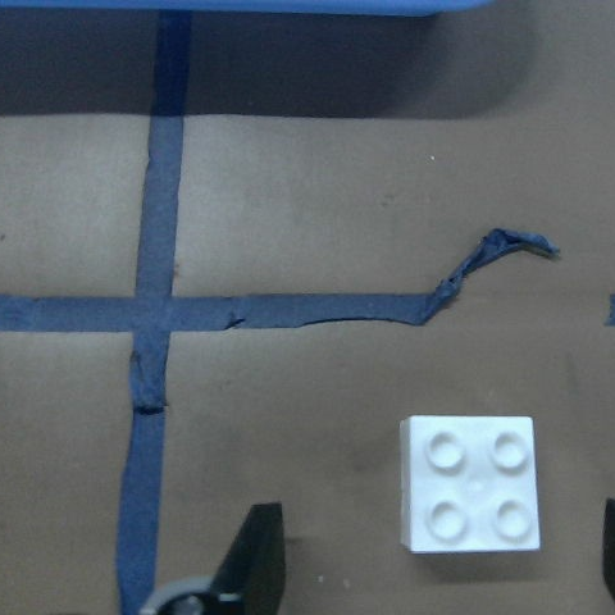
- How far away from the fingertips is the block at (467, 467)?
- about 22 mm
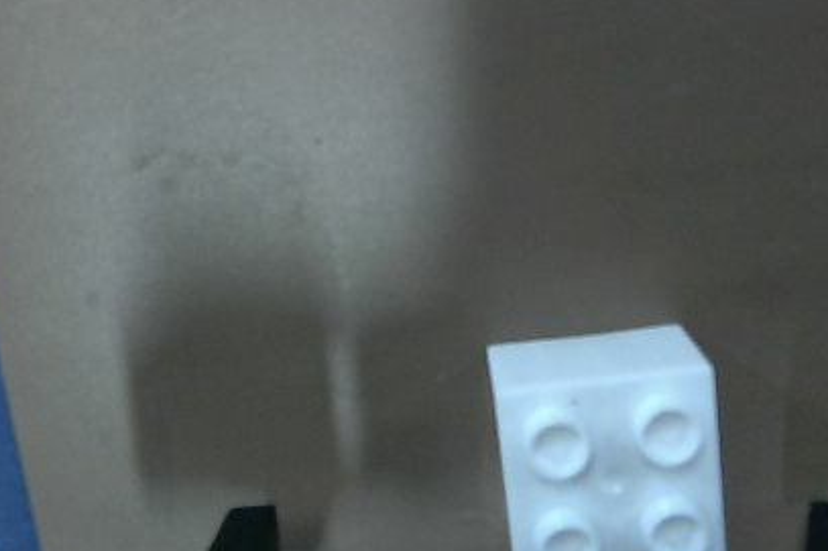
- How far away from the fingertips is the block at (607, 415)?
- about 30 mm
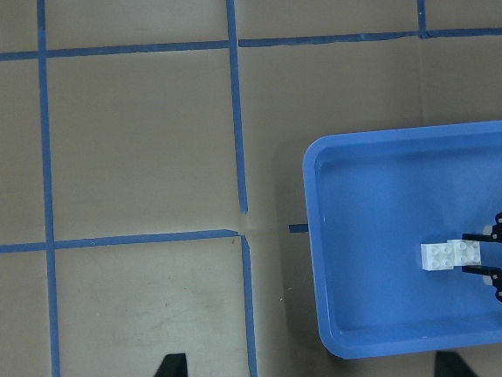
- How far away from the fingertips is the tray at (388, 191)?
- about 383 mm
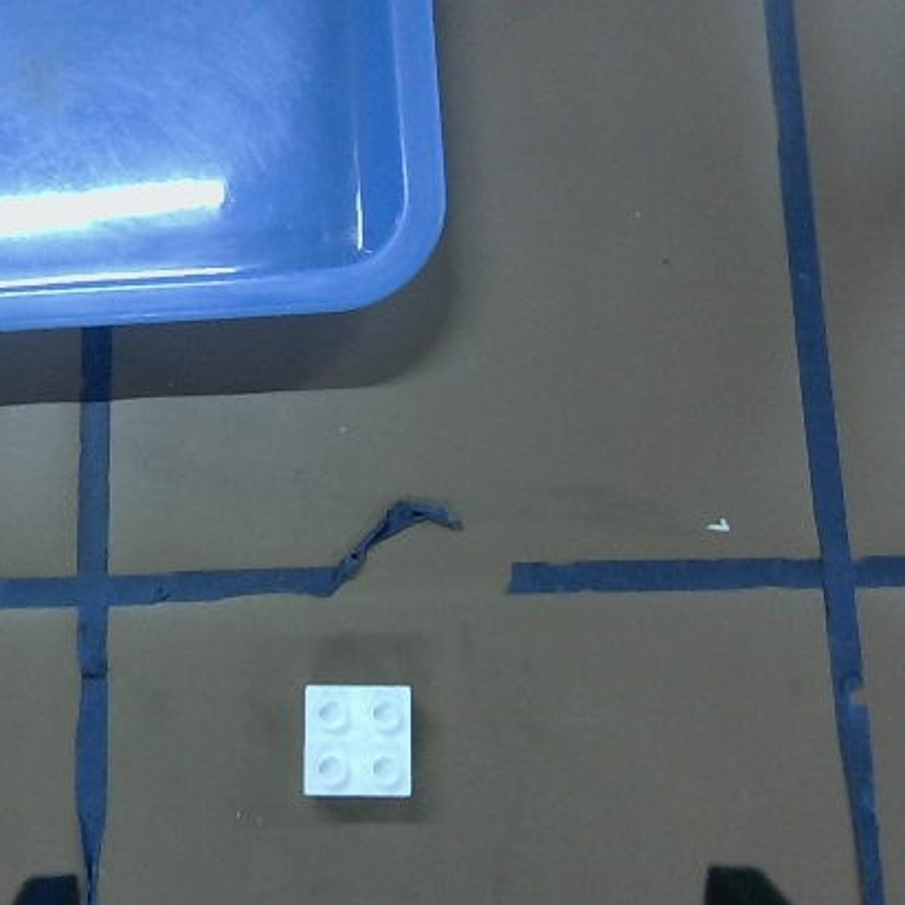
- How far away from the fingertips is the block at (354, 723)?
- about 142 mm
